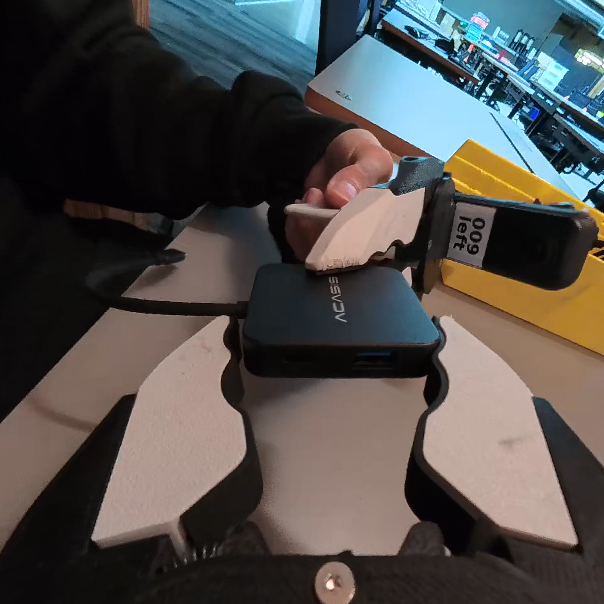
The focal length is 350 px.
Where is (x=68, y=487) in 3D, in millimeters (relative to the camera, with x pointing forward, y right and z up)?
(68, -44, -35)

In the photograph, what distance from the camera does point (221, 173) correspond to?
288 mm

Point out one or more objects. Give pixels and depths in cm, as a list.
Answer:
- switch (339,319): 11.5 cm
- bin (573,305): 37.3 cm
- counter (332,455): 20.4 cm
- sleeve (169,137): 28.7 cm

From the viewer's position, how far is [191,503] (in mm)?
62

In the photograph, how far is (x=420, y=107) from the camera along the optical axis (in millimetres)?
928

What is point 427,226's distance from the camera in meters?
0.206

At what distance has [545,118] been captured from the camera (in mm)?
3944

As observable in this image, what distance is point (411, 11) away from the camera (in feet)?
14.466

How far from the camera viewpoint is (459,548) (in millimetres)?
61

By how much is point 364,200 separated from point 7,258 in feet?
0.847

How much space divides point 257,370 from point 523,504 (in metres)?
0.078

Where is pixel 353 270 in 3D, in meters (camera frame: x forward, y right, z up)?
(0.145, 0.022, 0.012)

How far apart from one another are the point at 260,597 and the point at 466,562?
31 mm

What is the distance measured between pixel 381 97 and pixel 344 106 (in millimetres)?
230

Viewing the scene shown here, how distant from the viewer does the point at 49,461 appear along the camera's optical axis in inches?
6.35
